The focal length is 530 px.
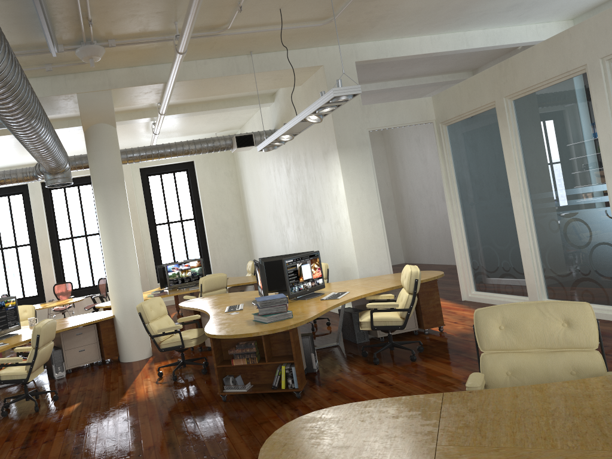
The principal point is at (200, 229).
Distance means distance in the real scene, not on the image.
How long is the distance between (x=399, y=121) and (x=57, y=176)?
19.9ft

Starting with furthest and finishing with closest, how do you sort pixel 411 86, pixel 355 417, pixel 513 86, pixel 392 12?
pixel 411 86, pixel 392 12, pixel 513 86, pixel 355 417

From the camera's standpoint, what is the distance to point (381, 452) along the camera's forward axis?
211cm

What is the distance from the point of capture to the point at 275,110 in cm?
1117

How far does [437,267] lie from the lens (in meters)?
13.7

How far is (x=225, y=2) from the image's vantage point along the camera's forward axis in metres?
6.34

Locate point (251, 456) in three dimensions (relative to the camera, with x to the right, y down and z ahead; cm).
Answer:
(39, 173, 403)

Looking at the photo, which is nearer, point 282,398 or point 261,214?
point 282,398

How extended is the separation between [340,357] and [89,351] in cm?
385

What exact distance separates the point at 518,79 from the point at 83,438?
6.85m

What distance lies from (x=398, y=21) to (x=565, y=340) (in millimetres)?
6308

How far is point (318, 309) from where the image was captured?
18.8 ft

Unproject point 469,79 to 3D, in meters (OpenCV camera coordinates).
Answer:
(3.98, -2.21, 7.83)

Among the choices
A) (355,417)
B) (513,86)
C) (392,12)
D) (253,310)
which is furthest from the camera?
(392,12)

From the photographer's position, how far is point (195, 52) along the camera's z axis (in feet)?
25.8

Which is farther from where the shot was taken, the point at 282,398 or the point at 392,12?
the point at 392,12

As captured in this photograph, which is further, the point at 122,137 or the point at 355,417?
the point at 122,137

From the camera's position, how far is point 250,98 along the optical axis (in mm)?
11087

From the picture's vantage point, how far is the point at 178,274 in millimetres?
10974

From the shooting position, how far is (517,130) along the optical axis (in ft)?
23.5

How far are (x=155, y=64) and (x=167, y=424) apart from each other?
5347 mm

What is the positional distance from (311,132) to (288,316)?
4905mm

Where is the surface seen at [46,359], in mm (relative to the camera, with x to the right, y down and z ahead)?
(-1895, 1601, 6529)
